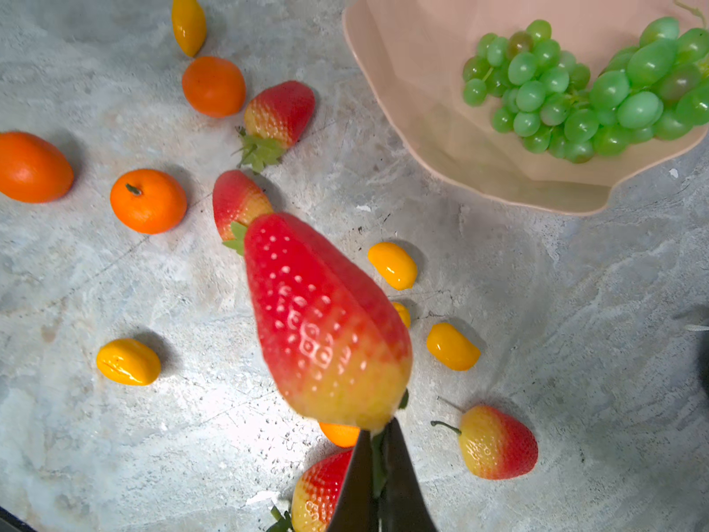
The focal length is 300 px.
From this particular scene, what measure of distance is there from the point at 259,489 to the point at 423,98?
11.68 inches

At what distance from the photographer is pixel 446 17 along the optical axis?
0.26 metres

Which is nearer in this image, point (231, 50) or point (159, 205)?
point (159, 205)

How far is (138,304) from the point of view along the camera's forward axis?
226mm

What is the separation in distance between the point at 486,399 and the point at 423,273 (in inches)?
3.94

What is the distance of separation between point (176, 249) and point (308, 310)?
19.7 centimetres

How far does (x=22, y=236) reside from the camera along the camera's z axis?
232 mm

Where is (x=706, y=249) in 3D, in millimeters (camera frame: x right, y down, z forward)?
(306, -13, 238)

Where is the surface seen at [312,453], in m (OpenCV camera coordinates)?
(-0.029, 0.123, 0.214)

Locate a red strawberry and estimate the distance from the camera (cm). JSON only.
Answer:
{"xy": [325, 318], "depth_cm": 7.5}

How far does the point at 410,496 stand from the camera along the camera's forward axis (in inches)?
2.52

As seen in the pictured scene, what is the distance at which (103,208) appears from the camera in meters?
0.23

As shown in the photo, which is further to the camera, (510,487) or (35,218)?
(35,218)

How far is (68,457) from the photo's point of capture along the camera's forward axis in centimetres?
21.3

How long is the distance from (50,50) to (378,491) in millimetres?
367

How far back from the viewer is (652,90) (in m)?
0.16

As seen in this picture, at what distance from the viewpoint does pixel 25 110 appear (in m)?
0.24

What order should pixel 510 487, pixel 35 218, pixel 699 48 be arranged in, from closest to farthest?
pixel 699 48, pixel 510 487, pixel 35 218
